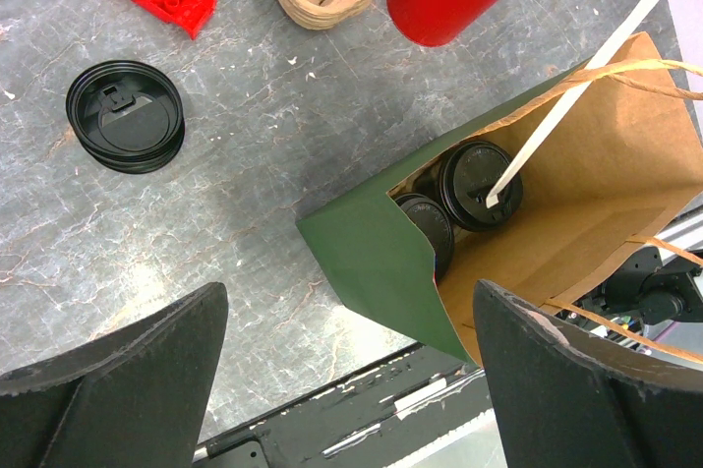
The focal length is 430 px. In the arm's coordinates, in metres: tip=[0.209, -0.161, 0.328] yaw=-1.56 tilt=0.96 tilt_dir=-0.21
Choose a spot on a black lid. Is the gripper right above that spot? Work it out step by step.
Black lid: at (125, 115)
Going straight down, the gripper lands at: (261, 268)
Gap right in the picture: about -0.126 m
Gap up in the picture: about 0.139 m
Picture right, in the arm's axes = (cos(yaw), sin(yaw)) = (cos(-1.56), sin(-1.56)) = (0.011, -1.000)
Picture up, in the arm's axes = (-sin(yaw), cos(yaw)) = (1.000, 0.011)
Move = gap right * picture right + gap up * picture up = -0.126 * (0.011, -1.000) + 0.139 * (1.000, 0.011) = (0.138, 0.128) m
Target = tip + move = (0.209, -0.161) + (0.138, 0.128) = (0.347, -0.033) m
Distance to move = sqrt(0.138^2 + 0.128^2) = 0.188 m
Lined up (within 0.02 m)? 0.188 >= 0.02, so no
